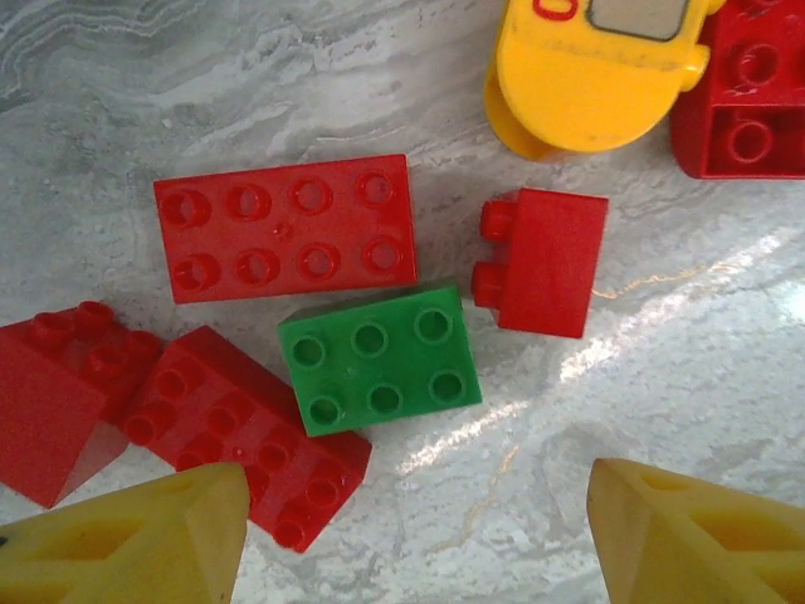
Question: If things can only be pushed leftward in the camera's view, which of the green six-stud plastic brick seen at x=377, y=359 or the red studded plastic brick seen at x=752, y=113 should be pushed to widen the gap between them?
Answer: the green six-stud plastic brick

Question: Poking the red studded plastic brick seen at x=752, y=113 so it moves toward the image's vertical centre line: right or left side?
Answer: right

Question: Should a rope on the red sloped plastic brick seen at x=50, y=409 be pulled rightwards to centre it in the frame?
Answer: yes

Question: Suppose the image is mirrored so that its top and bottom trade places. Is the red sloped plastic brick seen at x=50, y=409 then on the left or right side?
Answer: left

